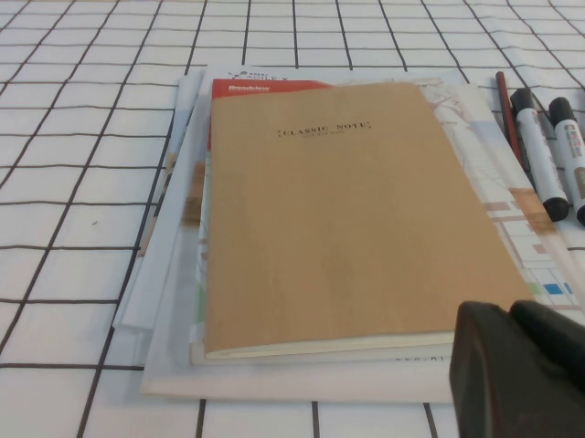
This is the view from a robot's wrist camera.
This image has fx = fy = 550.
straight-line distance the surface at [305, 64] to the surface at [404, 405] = 0.35 m
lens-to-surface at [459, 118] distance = 0.38 m
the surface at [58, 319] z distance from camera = 0.28 m
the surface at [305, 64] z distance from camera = 0.50 m
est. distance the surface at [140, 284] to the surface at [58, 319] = 0.04 m
